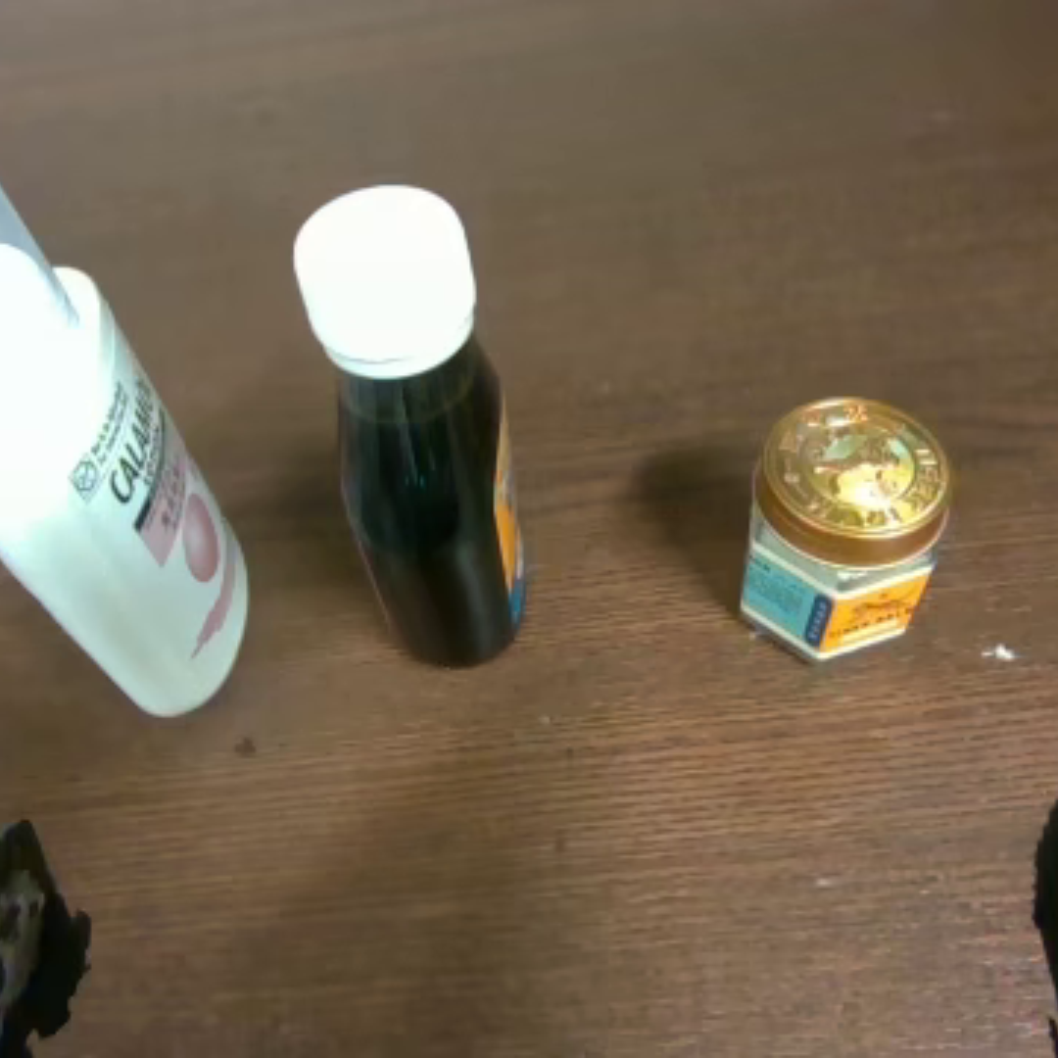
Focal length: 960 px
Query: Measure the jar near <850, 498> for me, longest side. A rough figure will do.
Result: I'd guess 6 centimetres.
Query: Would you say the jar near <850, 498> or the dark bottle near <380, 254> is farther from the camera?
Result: the jar
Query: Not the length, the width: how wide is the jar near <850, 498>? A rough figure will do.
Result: Close to 4 centimetres.
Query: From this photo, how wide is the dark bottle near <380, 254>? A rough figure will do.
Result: That'd be about 3 centimetres.
